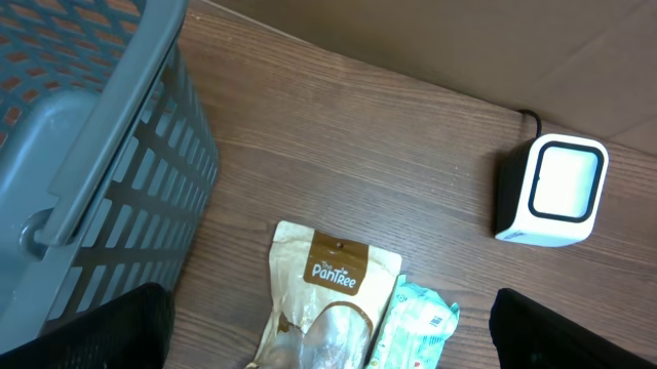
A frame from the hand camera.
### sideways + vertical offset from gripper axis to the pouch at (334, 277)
0.005m right; 0.180m down

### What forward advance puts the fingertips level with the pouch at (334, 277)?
0.215m

